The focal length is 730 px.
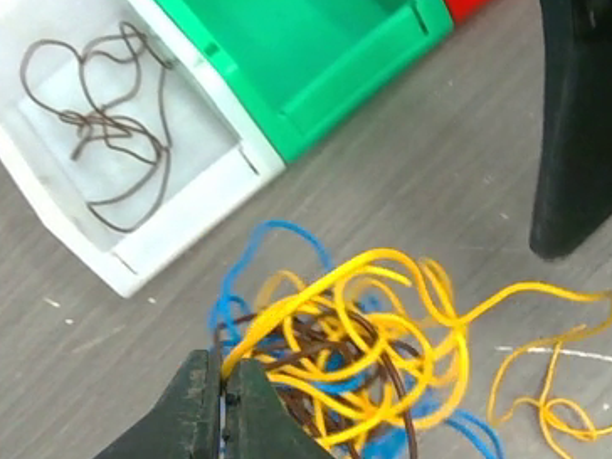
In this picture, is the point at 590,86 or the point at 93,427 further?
the point at 93,427

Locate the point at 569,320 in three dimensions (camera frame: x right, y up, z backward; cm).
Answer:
(13.9, -4.9, -40.0)

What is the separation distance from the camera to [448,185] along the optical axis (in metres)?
0.428

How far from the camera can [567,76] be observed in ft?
0.713

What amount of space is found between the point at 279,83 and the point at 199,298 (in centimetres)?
14.2

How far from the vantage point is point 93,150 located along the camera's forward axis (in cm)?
45.9

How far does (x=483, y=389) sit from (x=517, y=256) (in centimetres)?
7.5

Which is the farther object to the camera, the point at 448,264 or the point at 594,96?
the point at 448,264

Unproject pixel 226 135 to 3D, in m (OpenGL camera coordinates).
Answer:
(-0.050, 0.057, -0.451)

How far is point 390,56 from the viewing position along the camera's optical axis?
0.414 meters

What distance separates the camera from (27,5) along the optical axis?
0.424m

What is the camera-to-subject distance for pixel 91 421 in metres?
0.422

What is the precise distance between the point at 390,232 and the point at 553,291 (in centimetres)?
9.3

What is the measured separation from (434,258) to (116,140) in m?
0.210

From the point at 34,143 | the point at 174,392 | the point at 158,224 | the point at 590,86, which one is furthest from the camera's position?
the point at 34,143

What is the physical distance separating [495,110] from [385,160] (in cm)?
6.8

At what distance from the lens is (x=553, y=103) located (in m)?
0.225

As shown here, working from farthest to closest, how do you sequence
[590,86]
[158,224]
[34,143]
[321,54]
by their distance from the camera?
[321,54]
[34,143]
[158,224]
[590,86]

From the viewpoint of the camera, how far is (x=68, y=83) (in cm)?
46.0

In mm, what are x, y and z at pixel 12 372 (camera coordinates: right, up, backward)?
(-185, -90, -437)

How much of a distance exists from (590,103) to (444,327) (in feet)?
0.672

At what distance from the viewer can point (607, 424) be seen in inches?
15.14

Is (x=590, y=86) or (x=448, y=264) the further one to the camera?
(x=448, y=264)
